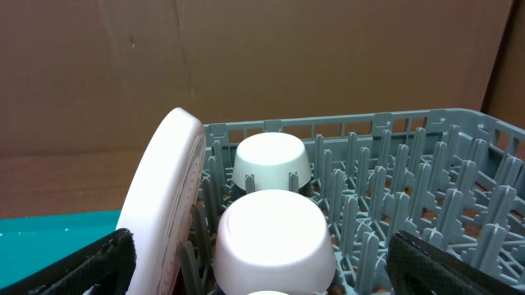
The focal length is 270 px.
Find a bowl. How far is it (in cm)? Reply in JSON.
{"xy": [274, 253], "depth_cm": 20.7}
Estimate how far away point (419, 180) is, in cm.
33.6
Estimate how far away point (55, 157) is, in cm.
62.7
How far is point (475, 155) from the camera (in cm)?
41.0
